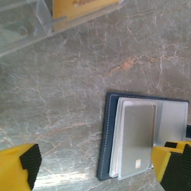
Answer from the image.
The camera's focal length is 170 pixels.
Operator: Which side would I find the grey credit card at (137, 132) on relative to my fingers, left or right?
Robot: right
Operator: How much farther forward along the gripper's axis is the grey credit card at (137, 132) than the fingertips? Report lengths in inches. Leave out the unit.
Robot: 3.9
